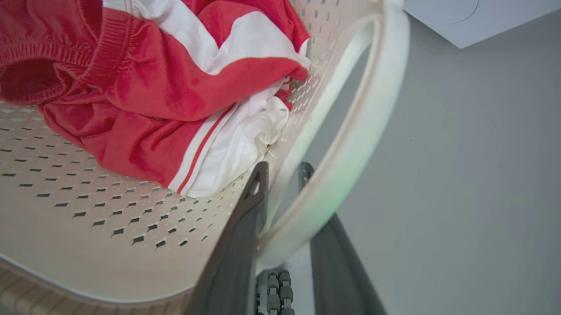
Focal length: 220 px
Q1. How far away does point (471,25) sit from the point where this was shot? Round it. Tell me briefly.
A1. 14 inches.

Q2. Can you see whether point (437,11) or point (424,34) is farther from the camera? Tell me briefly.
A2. Farther: point (424,34)

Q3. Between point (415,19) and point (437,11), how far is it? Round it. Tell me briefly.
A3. roughly 2 inches

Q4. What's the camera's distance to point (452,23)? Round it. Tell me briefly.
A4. 15 inches from the camera.

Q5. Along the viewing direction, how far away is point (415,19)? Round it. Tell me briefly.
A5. Maybe 16 inches.

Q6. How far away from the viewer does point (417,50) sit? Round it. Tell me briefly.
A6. Roughly 17 inches from the viewpoint.

